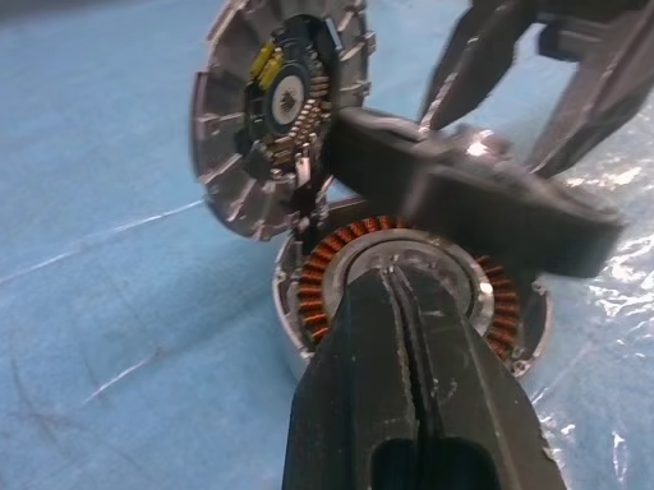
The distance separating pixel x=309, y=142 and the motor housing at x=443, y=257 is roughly 62 millimeters.
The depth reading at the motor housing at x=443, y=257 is 179 millimeters.
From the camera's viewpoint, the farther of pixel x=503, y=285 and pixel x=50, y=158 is pixel x=50, y=158.
